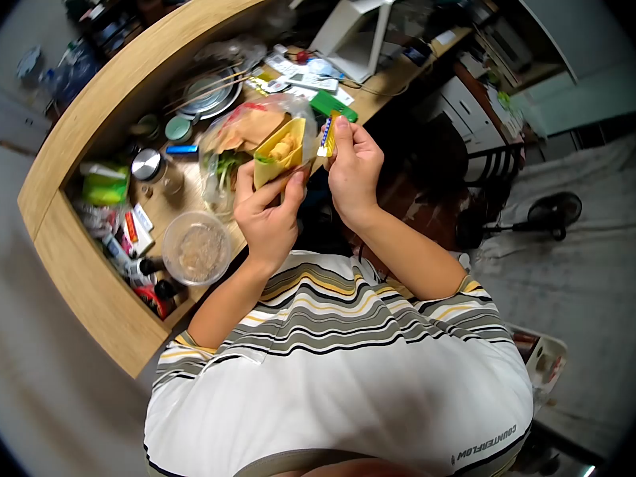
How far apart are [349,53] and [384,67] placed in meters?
0.138

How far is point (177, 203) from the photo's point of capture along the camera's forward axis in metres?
0.552

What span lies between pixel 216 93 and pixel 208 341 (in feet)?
1.886

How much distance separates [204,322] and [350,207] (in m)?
0.277

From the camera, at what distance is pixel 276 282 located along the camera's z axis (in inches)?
16.78

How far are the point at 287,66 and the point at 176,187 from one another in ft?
1.565

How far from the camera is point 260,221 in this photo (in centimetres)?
26.3

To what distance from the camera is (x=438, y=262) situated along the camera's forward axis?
331 mm

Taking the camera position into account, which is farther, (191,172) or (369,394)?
(191,172)

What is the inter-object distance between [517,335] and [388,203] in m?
1.345

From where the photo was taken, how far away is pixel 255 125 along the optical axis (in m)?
0.537

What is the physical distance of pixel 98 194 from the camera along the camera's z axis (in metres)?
0.403

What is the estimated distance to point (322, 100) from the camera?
614 millimetres

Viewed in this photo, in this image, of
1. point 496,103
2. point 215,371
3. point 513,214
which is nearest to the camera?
point 215,371

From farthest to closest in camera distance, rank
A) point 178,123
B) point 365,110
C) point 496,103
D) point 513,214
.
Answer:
point 513,214, point 496,103, point 365,110, point 178,123

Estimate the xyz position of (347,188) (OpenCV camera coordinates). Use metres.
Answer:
(0.034, -0.058, 0.277)

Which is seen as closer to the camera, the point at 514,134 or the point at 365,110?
the point at 365,110

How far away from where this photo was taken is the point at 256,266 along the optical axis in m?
0.294

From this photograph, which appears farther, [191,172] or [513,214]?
[513,214]

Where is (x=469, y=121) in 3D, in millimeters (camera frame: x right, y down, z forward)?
(1030, -777, 1279)

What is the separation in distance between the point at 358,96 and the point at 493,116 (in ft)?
3.777

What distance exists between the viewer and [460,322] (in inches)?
10.24

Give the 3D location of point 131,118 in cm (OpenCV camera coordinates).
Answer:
(-48.4, -31.0, 43.8)
